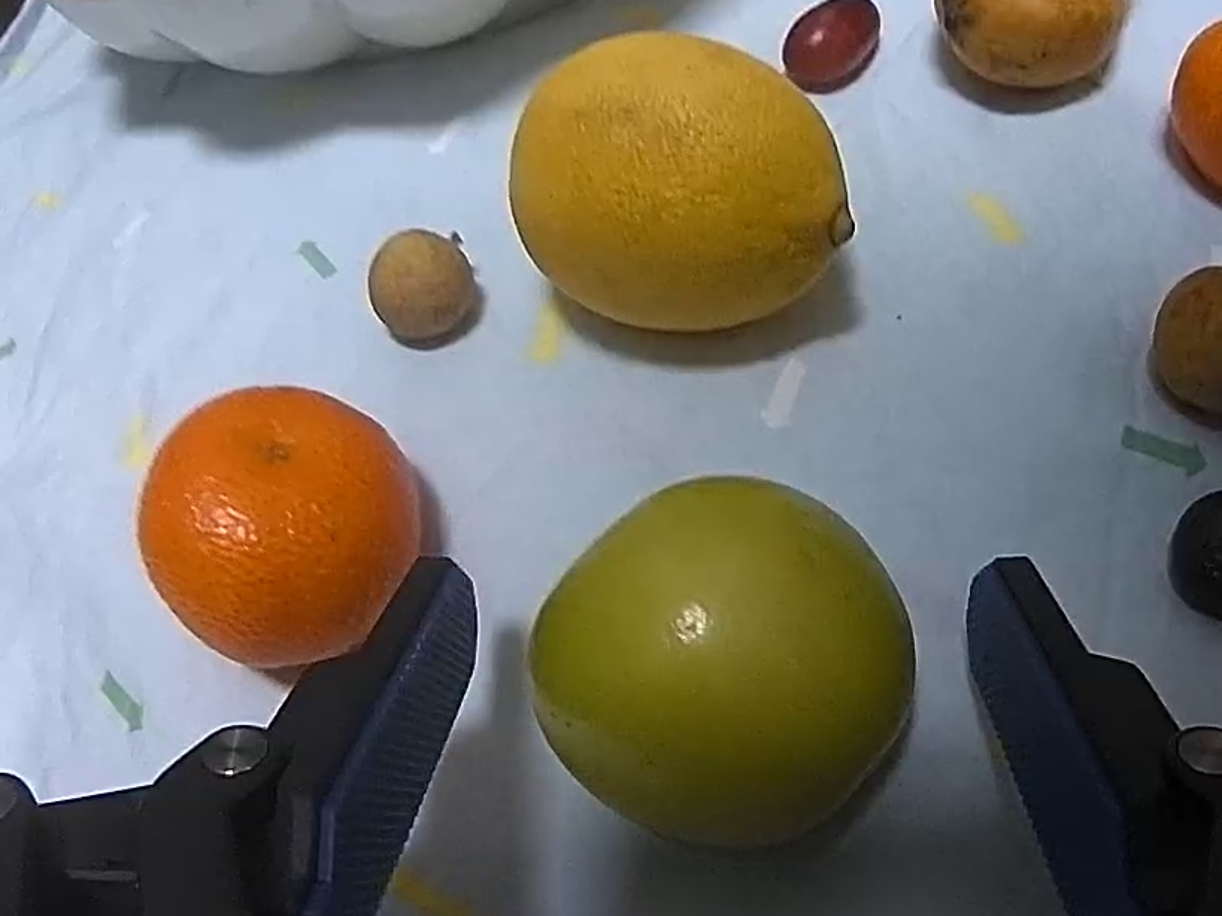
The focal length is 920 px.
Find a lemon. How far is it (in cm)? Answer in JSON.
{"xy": [676, 187], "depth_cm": 14.2}
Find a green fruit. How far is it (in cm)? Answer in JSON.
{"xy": [727, 651], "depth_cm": 8.8}
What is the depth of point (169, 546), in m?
0.115
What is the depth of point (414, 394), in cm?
17.2
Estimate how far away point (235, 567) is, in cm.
11.4
